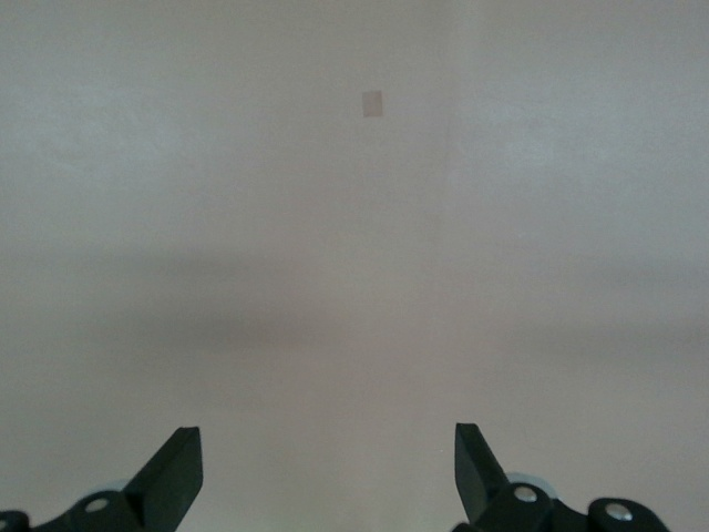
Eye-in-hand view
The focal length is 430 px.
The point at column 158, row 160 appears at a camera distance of 0.52 m.
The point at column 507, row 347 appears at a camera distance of 0.56 m.
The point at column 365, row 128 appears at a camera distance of 0.51 m.
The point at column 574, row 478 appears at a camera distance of 0.60 m.
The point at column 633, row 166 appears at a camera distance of 0.51 m.
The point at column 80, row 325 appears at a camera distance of 0.56 m.
